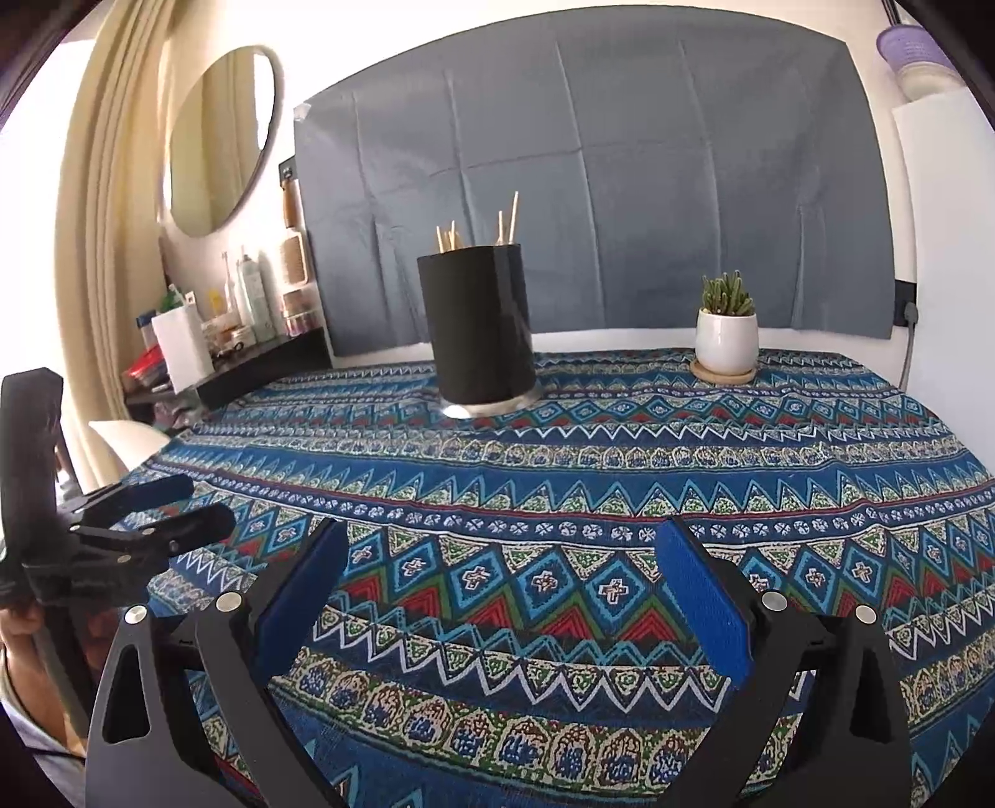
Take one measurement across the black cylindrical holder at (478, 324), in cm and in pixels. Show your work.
Physical span ≈ 9.8 cm
Opposite edges: (430, 338), (528, 324)
Apparent span = √((528 − 430)² + (338 − 324)²) = 99 px
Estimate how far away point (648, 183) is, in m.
0.48
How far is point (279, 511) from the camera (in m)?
0.26
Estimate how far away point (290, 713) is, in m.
0.11
